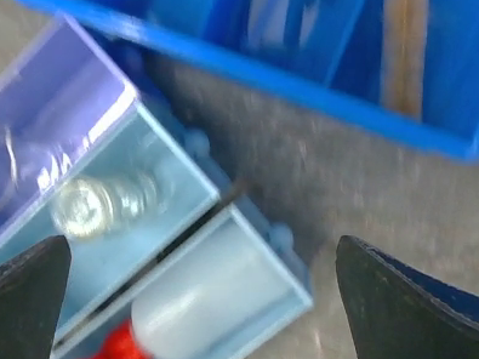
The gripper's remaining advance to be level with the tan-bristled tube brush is 0.174 m.
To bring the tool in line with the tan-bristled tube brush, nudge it right.
